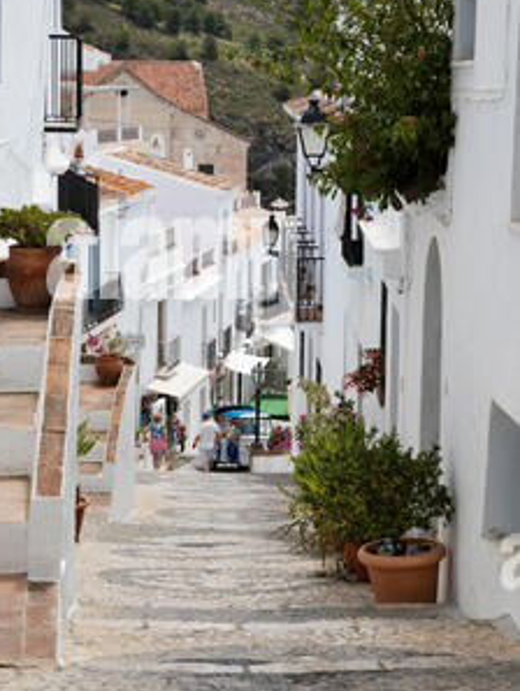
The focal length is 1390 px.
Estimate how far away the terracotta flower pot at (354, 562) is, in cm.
1055.9
